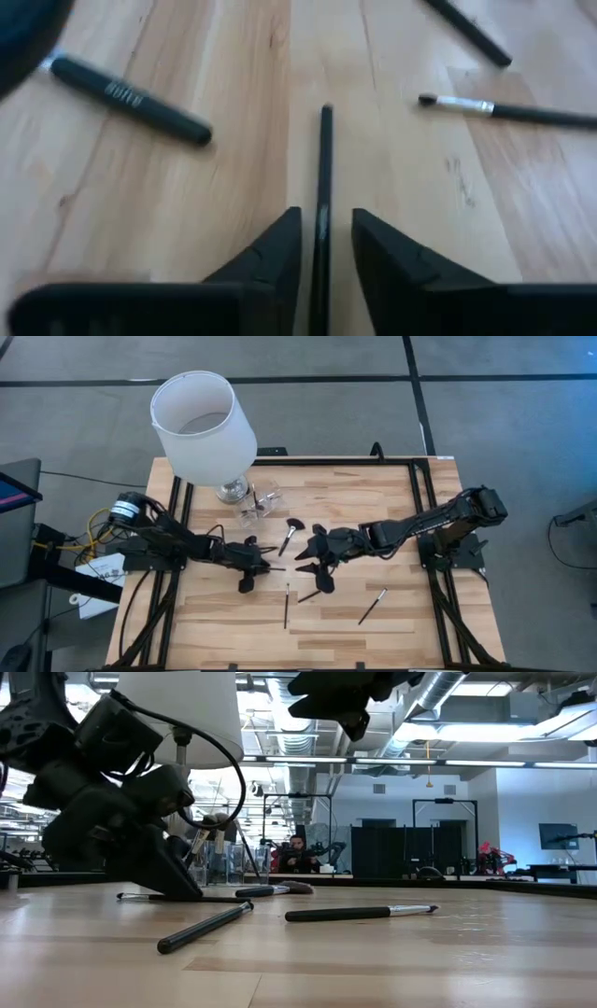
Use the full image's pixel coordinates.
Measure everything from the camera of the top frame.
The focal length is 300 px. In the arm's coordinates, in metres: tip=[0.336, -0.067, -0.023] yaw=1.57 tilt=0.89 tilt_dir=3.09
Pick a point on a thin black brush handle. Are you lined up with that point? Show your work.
Thin black brush handle: at (325, 160)
Where the gripper would land, going straight down: (328, 224)
Error right in the image ≈ -0.001 m
Error up in the image ≈ 0.021 m
Image right, in the arm's axes = (cos(yaw), sin(yaw)) = (cos(1.57), sin(1.57)) = (0.001, 1.000)
Image up, in the arm's axes = (-sin(yaw), cos(yaw)) = (-1.000, 0.001)
Move = error right * image right + error up * image up = -0.001 * (0.001, 1.000) + 0.021 * (-1.000, 0.001) = (-0.021, -0.001) m
New position = tip + move = (0.336, -0.067) + (-0.021, -0.001) = (0.315, -0.068) m
Distance to move = sqrt((-0.021)^2 + (-0.001)^2) = 0.021 m
Lined up (within 0.02 m)? 0.021 >= 0.02, so no
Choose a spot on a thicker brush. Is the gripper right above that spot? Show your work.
Thicker brush: at (130, 98)
Where the gripper would land, going straight down: (328, 224)
Error right in the image ≈ -0.075 m
Error up in the image ≈ 0.041 m
Image right, in the arm's axes = (cos(yaw), sin(yaw)) = (cos(1.57), sin(1.57)) = (0.001, 1.000)
Image up, in the arm's axes = (-sin(yaw), cos(yaw)) = (-1.000, 0.001)
Move = error right * image right + error up * image up = -0.075 * (0.001, 1.000) + 0.041 * (-1.000, 0.001) = (-0.041, -0.075) m
New position = tip + move = (0.336, -0.067) + (-0.041, -0.075) = (0.295, -0.142) m
Distance to move = sqrt((-0.041)^2 + (-0.075)^2) = 0.085 m
Lined up (within 0.02 m)? 0.085 >= 0.02, so no
